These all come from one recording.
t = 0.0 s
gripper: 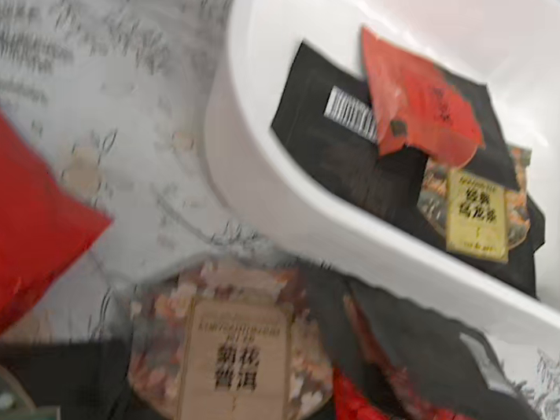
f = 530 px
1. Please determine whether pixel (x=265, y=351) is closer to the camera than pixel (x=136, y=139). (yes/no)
Yes.
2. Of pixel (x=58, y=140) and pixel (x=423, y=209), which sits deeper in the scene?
Pixel (x=423, y=209) lies farther out.
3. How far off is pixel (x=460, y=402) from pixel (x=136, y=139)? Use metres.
It's about 0.155 meters.
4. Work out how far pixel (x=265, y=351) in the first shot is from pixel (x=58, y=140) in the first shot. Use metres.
My estimate is 0.103 meters.
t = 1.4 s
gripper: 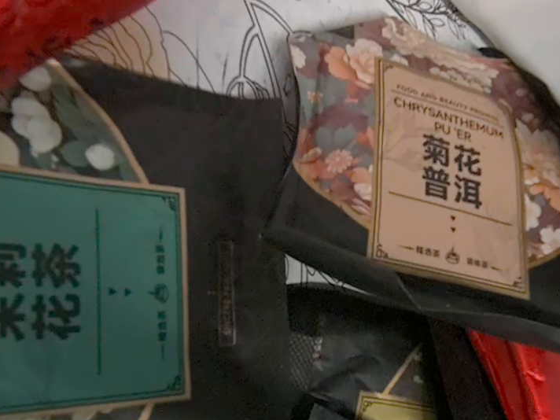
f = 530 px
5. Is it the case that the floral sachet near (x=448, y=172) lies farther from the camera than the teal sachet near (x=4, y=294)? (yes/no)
Yes.
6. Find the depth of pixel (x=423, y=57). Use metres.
About 0.131 meters.
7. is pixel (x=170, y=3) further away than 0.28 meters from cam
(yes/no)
No.
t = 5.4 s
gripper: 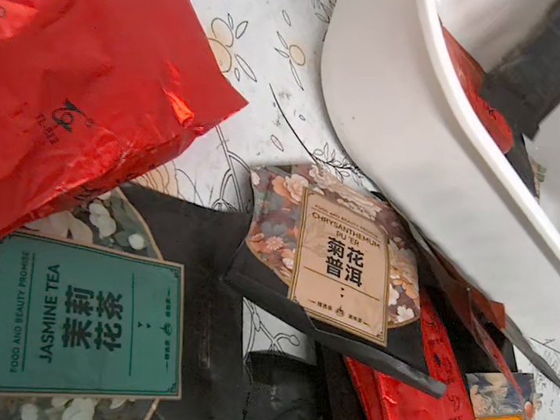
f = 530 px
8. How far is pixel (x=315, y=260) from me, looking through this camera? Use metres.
Roughly 0.175 meters from the viewpoint.
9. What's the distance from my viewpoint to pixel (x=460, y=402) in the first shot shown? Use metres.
I'd say 0.182 meters.
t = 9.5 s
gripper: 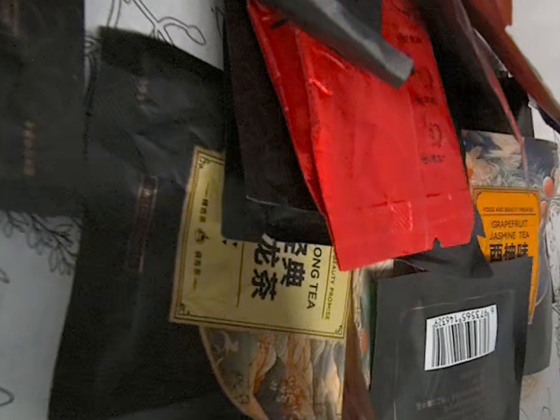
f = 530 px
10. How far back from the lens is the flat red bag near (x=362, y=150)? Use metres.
0.118 meters or so.
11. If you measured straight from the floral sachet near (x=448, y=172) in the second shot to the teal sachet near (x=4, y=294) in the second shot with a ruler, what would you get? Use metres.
Around 0.086 meters, point to point.
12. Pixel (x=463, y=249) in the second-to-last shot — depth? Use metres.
Roughly 0.246 meters.
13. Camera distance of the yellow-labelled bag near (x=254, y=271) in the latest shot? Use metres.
Roughly 0.127 meters.
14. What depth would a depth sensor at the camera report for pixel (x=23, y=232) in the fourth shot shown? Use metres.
Close to 0.107 meters.
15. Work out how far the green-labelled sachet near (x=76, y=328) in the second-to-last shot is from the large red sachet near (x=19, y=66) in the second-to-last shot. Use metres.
About 0.058 meters, straight-line.
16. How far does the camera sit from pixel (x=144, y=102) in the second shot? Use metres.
It's roughly 0.108 meters from the lens.
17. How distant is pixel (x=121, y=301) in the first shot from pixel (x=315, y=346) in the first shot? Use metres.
Around 0.072 meters, point to point.
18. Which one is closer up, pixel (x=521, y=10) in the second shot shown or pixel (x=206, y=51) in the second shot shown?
Pixel (x=206, y=51) in the second shot shown, it seems.
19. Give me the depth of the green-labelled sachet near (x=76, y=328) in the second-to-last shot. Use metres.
The camera is 0.137 meters from the green-labelled sachet near (x=76, y=328) in the second-to-last shot.
